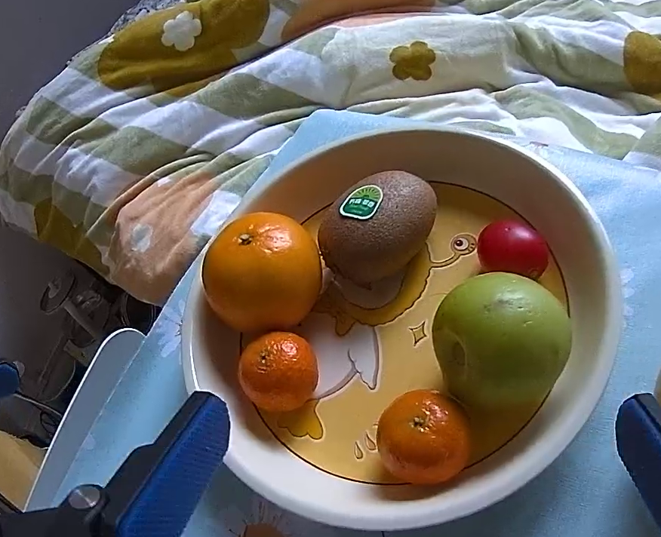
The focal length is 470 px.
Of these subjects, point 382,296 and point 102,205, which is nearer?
point 382,296

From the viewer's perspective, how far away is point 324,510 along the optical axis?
0.499 ft

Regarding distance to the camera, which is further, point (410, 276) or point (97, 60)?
point (97, 60)

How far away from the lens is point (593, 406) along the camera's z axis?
13.9cm

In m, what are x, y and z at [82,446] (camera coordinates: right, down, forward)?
(-0.145, 0.098, 0.223)

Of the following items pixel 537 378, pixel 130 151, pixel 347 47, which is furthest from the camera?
pixel 130 151

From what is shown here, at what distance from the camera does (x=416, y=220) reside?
0.211 meters

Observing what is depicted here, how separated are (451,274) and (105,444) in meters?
0.216

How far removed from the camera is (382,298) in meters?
0.226

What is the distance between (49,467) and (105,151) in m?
0.634

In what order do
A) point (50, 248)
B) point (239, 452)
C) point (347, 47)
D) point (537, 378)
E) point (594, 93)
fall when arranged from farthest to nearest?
point (50, 248) > point (347, 47) > point (594, 93) > point (239, 452) > point (537, 378)

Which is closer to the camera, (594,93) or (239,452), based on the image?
(239,452)

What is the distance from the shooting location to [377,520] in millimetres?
144

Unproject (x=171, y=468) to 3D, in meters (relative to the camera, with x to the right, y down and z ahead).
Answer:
(-0.035, 0.041, 0.087)

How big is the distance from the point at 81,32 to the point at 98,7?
0.082 m

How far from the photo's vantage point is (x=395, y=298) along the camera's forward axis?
223 millimetres

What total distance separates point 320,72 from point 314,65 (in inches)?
0.64

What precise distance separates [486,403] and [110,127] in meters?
0.785

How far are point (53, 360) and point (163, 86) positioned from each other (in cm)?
84.7

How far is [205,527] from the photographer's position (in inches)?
7.78

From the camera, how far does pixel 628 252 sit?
199 mm

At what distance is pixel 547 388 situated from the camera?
0.492 ft

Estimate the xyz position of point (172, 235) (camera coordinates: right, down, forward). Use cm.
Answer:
(-21.9, -4.4, 61.4)
